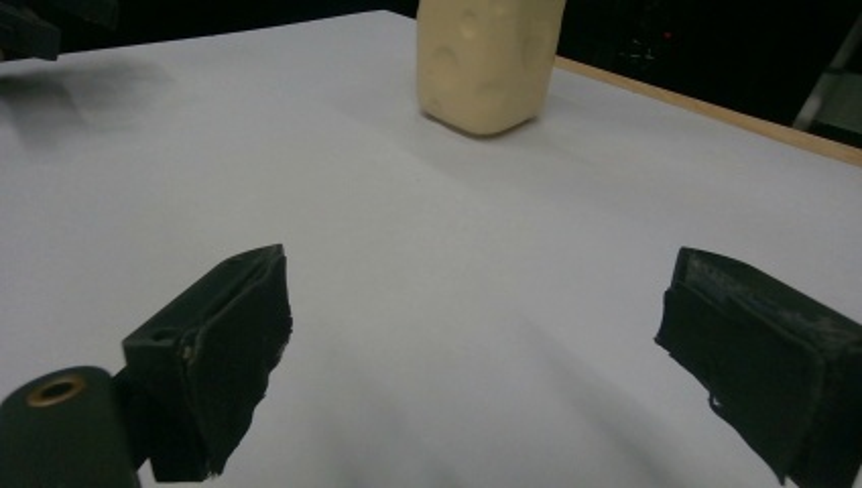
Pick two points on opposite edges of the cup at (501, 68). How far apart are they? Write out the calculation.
Physical size ~ 9.8 cm
Endpoints: (417, 68), (551, 68)
Size in the image = 551 - 417 = 134 px
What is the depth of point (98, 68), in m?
0.423
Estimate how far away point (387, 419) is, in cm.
15.6
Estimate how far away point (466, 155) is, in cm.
30.8
